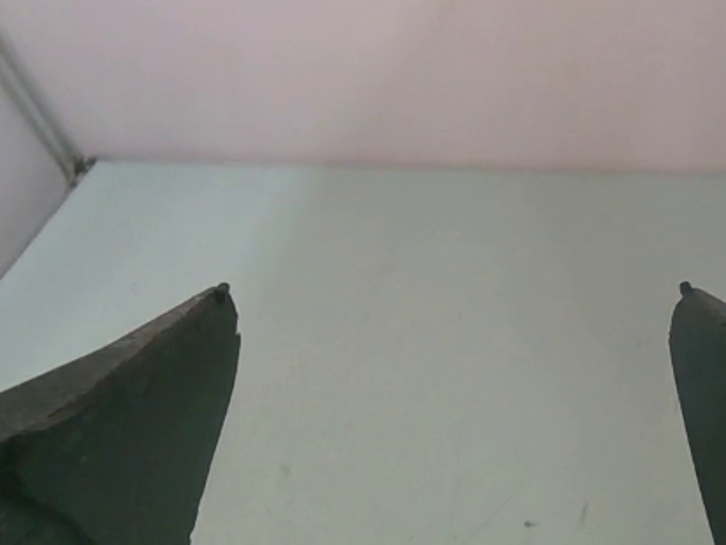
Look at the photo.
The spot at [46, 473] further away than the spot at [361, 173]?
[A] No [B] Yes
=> A
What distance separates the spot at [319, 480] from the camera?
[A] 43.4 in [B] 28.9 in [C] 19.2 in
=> B
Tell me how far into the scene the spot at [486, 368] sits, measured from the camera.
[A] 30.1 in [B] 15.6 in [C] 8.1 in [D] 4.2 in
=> A
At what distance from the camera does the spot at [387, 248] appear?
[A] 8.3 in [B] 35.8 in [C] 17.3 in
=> B
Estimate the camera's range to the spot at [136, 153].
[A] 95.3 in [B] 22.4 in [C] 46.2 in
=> C
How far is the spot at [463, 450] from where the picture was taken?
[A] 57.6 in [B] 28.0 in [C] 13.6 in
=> B
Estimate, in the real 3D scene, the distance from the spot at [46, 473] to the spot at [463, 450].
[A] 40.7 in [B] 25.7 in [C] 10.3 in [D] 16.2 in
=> B
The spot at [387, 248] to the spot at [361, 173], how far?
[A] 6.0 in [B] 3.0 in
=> A
